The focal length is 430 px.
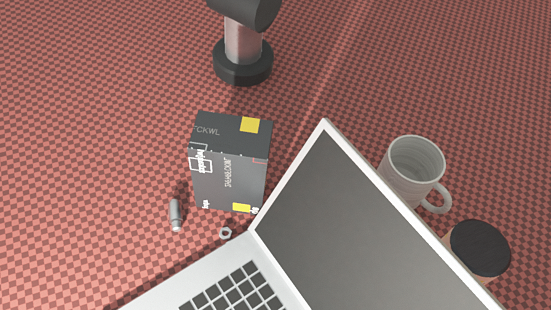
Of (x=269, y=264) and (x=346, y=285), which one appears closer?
(x=346, y=285)

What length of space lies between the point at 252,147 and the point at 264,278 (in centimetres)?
18.2

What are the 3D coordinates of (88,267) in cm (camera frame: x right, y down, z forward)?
(-24.8, 14.9, 57.1)

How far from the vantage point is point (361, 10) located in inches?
36.07

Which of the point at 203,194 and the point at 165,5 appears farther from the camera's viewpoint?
the point at 165,5

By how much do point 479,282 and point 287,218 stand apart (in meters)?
0.233

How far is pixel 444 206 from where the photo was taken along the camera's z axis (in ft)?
1.983

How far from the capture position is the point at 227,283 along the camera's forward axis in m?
0.561

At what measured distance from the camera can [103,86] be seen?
743mm

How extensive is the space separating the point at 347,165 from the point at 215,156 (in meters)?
0.156

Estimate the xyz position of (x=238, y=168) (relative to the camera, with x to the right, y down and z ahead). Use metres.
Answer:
(-0.046, 0.017, 0.529)

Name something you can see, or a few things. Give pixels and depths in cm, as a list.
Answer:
- mug (417, 167): 67.5 cm
- box (229, 161): 51.7 cm
- plug (175, 214): 60.1 cm
- nut (224, 230): 61.1 cm

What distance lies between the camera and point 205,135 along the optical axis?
0.518m

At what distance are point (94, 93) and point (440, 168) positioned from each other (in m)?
0.570

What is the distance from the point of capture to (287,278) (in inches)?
22.29

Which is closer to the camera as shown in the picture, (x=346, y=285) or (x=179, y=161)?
(x=346, y=285)

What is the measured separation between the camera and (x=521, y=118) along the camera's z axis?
0.783m

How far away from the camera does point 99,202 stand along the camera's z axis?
2.045 feet
